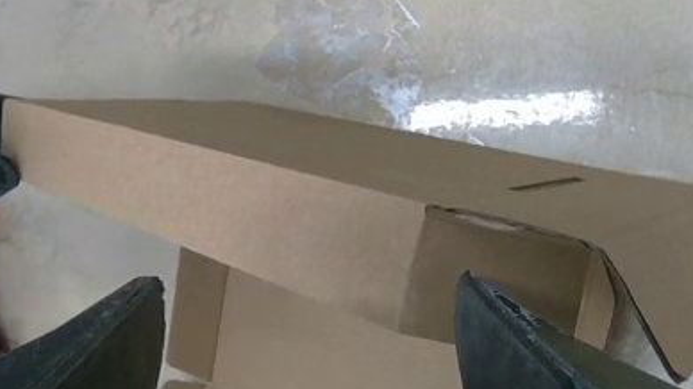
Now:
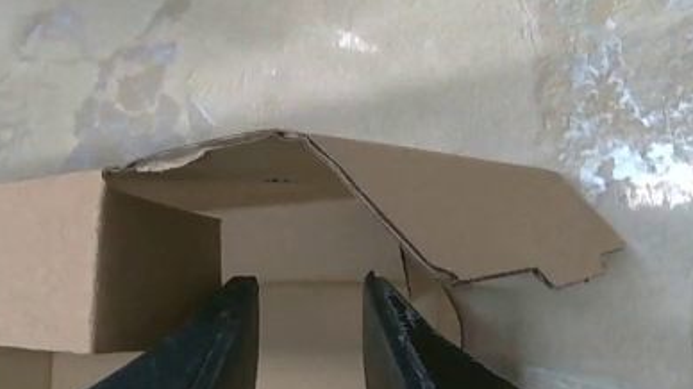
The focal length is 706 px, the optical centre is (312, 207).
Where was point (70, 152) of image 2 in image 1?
[270, 39]
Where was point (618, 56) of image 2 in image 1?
out of view
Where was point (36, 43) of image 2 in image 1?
out of view
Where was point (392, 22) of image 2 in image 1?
out of view
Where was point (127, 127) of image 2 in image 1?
[329, 21]
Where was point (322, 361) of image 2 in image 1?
hidden
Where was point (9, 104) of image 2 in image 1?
out of view
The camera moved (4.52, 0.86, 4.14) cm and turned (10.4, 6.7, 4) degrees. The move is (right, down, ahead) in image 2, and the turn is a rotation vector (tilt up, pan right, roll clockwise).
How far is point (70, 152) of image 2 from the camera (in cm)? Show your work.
Same point in image 1: (270, 39)
Lens distortion: small
With the camera's turn undone = (270, 39) rotated by (-10.4, -6.7, -4) degrees = (181, 175)
Parallax in x = 181 - 70 = 111 px
Pixels from centre = 181 - 312 = -131 px
Depth = (focal length × move right - pixels from centre × move ahead) / parallax = (706 × 4.52 - (-131) × 4.14) / 111 = (3191.12 - (-542.34)) / 111 = 3733.46 / 111 = 33.6 cm
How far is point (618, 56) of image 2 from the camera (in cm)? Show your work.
Same point in image 1: out of view, so can't triangulate
Depth ≈ 20.2 cm
